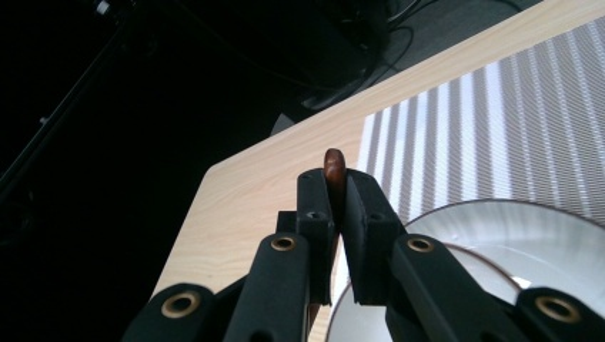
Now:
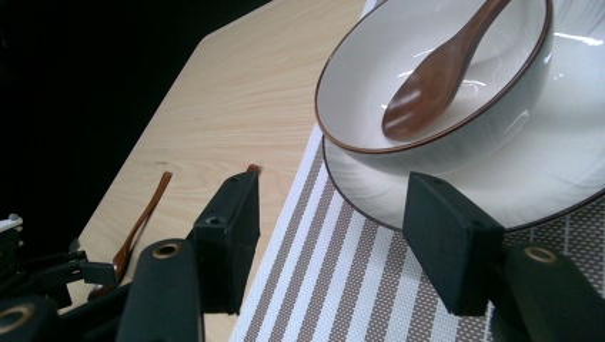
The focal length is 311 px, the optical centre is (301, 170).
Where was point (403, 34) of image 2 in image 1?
hidden
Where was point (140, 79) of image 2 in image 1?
[155, 198]
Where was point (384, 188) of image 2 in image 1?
out of view
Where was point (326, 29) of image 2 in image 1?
hidden
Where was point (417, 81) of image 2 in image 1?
out of view
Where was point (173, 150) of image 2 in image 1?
hidden
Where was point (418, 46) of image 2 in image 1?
hidden
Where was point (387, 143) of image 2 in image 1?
out of view
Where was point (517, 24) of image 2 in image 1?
hidden
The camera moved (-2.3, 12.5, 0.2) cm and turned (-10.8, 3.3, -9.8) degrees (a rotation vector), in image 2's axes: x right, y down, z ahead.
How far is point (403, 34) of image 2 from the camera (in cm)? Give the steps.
Match in image 1: hidden, so can't triangulate
Estimated depth ~ 19.4 cm
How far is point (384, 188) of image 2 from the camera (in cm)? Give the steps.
Match in image 1: out of view, so can't triangulate
Estimated depth ~ 20.3 cm
